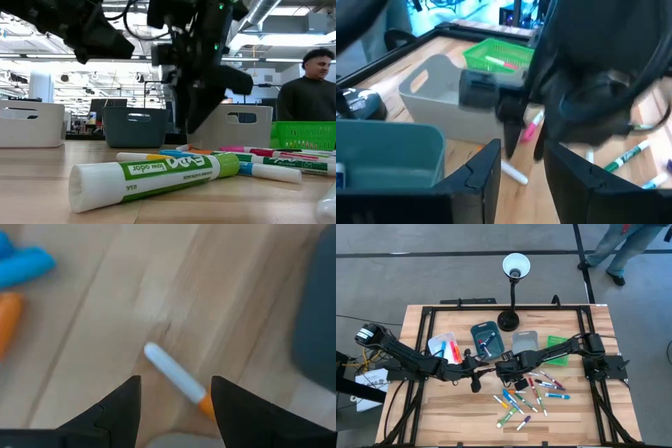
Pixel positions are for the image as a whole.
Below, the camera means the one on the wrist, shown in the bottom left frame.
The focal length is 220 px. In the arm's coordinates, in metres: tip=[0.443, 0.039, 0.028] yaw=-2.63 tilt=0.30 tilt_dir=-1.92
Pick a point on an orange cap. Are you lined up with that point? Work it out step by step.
Orange cap: at (206, 405)
Where the gripper would land: (162, 368)
Error right in the picture ≈ 0.030 m
Error up in the picture ≈ -0.027 m
Picture right, in the arm's axes = (cos(yaw), sin(yaw)) = (cos(-2.63), sin(-2.63)) = (-0.872, -0.490)
Picture up, in the arm's axes = (-sin(yaw), cos(yaw)) = (0.490, -0.872)
Move = error right × picture right + error up × picture up = 0.030 × (-0.872, -0.490) + (-0.027) × (0.490, -0.872) = (-0.039, 0.009) m
New position = tip + move = (0.443, 0.039) + (-0.039, 0.009) = (0.404, 0.048) m
Length of the move = √((-0.039)² + 0.009²) = 0.040 m
Lined up (within 0.02 m)? 0.040 ≥ 0.02, so no
